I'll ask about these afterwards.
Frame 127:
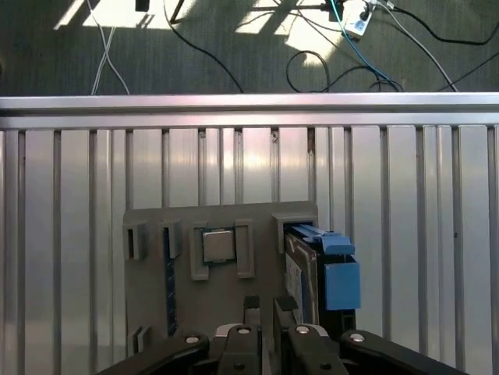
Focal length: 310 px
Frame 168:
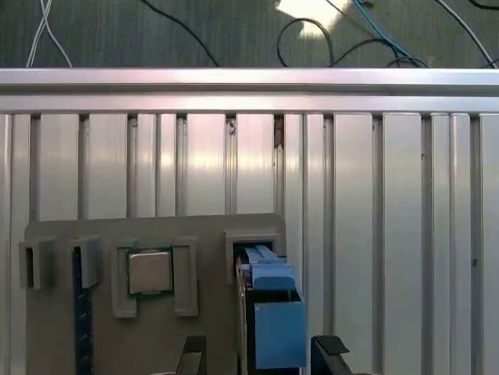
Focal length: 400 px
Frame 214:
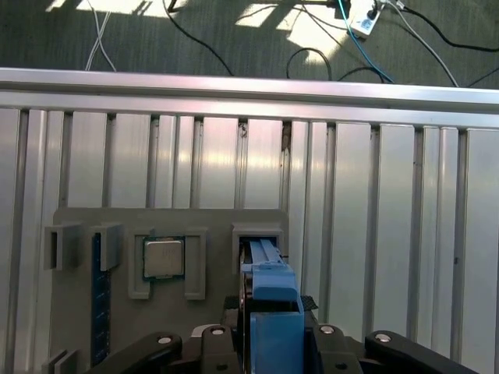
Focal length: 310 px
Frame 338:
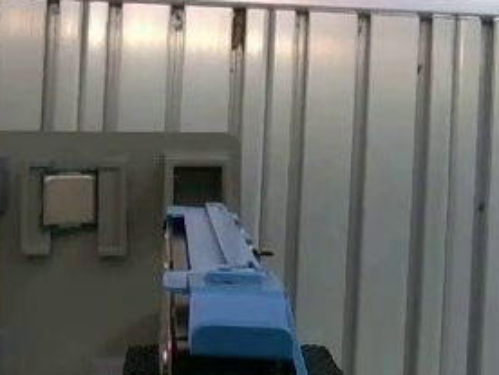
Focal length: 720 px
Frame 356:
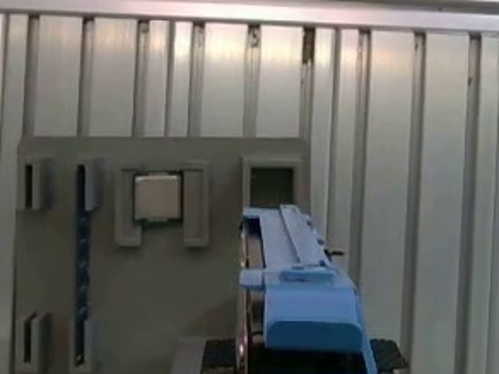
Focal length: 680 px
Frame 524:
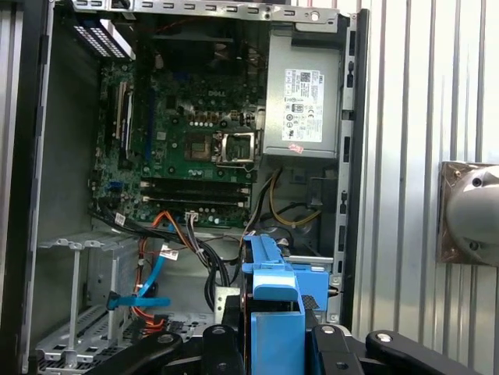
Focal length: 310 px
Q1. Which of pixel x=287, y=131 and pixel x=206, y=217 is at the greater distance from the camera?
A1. pixel x=206, y=217

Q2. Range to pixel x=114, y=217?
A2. 15.9 inches

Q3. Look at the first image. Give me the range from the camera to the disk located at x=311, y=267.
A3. 7.4 inches

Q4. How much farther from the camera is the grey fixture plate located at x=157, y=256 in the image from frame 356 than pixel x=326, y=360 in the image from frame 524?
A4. 15.5 inches

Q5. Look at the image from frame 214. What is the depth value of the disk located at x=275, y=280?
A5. 5.3 inches

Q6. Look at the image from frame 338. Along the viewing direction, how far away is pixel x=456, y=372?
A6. 19.3 inches

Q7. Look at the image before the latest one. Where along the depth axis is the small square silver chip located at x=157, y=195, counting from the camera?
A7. 18.7 inches

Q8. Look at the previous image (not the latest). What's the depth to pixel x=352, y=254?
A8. 19.5 inches

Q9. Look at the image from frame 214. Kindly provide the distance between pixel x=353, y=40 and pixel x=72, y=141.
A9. 44.5 inches

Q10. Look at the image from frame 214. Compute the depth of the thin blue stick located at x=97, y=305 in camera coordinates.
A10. 9.7 inches

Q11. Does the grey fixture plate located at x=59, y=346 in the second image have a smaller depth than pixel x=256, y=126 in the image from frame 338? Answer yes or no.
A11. yes

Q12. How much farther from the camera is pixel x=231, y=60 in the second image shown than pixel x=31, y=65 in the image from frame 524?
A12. 34.1 inches

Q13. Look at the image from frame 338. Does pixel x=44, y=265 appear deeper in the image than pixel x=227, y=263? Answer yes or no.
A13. yes

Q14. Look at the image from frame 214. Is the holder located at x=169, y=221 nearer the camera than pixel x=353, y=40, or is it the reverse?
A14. the holder located at x=169, y=221

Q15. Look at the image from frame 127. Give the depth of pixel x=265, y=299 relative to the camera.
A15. 12.7 inches

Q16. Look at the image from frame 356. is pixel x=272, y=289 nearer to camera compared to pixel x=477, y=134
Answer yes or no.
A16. yes

